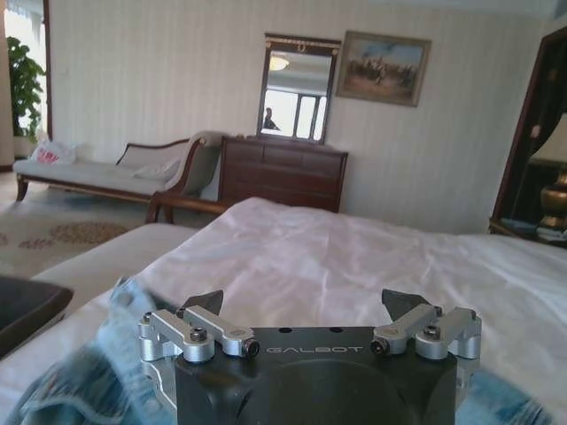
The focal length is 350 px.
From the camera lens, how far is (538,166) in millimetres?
3106

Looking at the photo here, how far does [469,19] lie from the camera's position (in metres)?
3.110

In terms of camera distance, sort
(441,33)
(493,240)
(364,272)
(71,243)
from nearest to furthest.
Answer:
(364,272) < (493,240) < (71,243) < (441,33)

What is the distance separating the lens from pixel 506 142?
3.284 meters

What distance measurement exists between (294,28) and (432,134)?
1.663 metres

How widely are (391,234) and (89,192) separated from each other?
2816mm

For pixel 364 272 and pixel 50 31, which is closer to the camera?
pixel 364 272

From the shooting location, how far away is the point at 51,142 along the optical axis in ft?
10.907

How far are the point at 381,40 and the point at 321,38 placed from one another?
559 millimetres

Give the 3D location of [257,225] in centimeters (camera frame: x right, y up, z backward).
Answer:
(-10.5, -3.2, -133.1)

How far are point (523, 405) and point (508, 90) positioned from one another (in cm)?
358.3

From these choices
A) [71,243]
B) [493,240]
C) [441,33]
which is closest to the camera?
[493,240]

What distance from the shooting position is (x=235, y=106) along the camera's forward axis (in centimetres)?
351.9

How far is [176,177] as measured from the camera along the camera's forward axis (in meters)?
3.036

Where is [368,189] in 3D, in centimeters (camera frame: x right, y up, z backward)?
(84.2, 27.5, -354.3)

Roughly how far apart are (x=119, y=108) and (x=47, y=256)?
2.008 m

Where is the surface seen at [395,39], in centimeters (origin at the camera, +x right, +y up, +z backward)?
(102.3, 164.7, -321.0)

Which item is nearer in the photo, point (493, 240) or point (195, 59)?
point (493, 240)

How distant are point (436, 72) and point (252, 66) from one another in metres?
1.749

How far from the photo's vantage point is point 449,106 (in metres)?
3.282

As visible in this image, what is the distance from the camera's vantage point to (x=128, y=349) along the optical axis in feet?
1.169

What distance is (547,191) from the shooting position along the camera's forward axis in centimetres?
216.7
